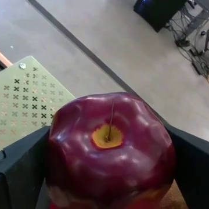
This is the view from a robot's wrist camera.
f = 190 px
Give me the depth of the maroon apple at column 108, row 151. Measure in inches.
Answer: That's 3.1 inches.
